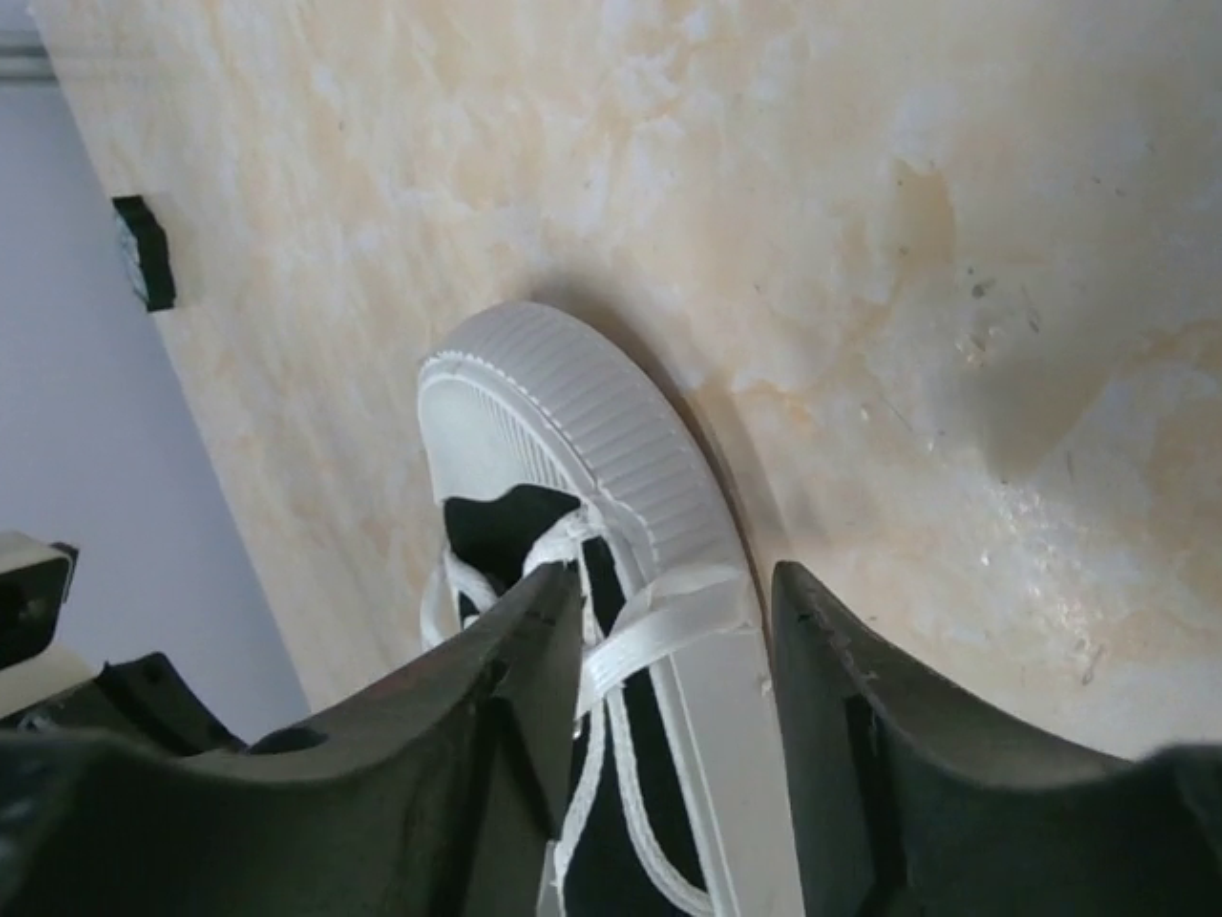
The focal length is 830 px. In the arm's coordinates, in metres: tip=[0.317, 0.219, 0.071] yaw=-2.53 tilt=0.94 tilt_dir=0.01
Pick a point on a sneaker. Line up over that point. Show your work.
Sneaker: pixel (571, 478)
Spot straight below the gripper: (857, 494)
Gap right in the picture ≈ -0.056 m
Gap up in the picture ≈ -0.003 m
Picture right, in the arm's axes = (cos(yaw), sin(yaw)) = (cos(-2.53), sin(-2.53)) = (-0.819, -0.574)
Picture up, in the arm's axes = (-sin(yaw), cos(yaw)) = (0.574, -0.819)
Move = gap right × picture right + gap up × picture up = -0.056 × (-0.819, -0.574) + (-0.003) × (0.574, -0.819) = (0.044, 0.035) m
New position = tip + move = (0.317, 0.219) + (0.044, 0.035) = (0.361, 0.254) m
Length of the move = √(0.044² + 0.035²) = 0.056 m
Lined up before moving (within 0.02 m)? 0.056 ≥ 0.02, so no
